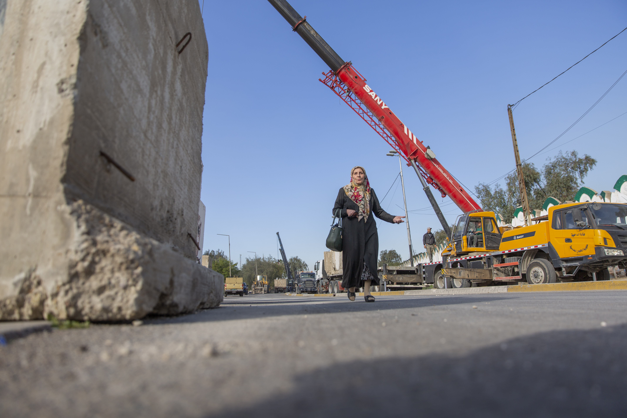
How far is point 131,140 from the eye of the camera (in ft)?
8.29

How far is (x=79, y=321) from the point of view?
183 cm

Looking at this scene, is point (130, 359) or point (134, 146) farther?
point (134, 146)

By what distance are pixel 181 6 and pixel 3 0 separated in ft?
5.34

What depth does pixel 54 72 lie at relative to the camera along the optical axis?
6.40 ft

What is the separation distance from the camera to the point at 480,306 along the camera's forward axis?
3512 mm

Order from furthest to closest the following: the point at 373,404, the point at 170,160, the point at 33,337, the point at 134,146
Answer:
1. the point at 170,160
2. the point at 134,146
3. the point at 33,337
4. the point at 373,404

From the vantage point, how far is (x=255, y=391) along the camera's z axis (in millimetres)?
875

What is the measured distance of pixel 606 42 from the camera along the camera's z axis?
13469 millimetres

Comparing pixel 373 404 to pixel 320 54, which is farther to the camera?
pixel 320 54

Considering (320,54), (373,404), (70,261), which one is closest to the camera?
(373,404)

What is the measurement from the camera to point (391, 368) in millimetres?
1061

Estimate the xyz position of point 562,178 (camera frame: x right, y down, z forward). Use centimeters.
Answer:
(1974, -244, 2945)

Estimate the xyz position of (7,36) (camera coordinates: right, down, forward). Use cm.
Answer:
(-178, -100, 216)

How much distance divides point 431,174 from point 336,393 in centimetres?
1526

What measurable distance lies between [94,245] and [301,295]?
65.1 feet

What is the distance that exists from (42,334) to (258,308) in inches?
96.6

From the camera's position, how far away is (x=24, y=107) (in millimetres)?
1955

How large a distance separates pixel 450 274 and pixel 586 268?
12.9 feet

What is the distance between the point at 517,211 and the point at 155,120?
848 inches

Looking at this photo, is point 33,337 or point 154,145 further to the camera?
point 154,145

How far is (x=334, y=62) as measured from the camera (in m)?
15.6

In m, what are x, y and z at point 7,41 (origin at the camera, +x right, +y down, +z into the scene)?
(-1.77, -0.97, 2.15)
